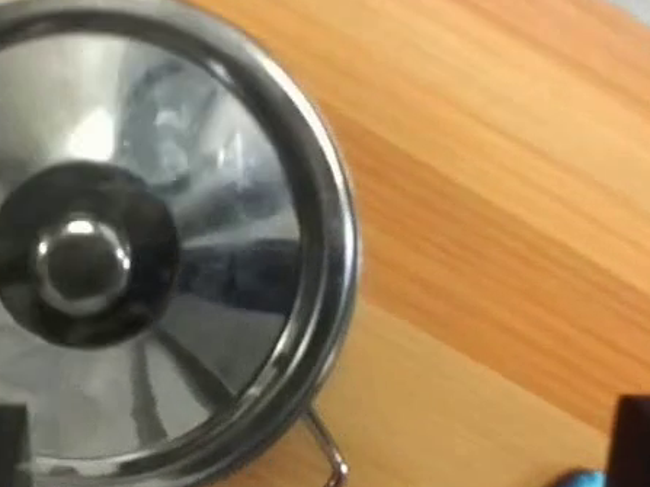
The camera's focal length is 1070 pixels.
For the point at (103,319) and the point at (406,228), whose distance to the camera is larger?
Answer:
The point at (406,228)
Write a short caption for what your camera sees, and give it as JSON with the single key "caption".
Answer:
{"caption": "A shiny lidded metal pot on a striped wooden surface, seen from above"}
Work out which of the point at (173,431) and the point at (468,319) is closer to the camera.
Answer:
The point at (173,431)
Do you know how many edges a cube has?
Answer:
A cube has 12 edges.
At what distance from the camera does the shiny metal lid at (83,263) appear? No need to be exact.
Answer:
Roughly 0.21 m
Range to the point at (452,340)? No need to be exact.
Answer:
Roughly 0.25 m
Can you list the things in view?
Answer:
Lidded metal pot, wooden surface, partly visible blue object, dark gripper tips
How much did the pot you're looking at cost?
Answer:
I can't tell what the pot cost just from looking at it.
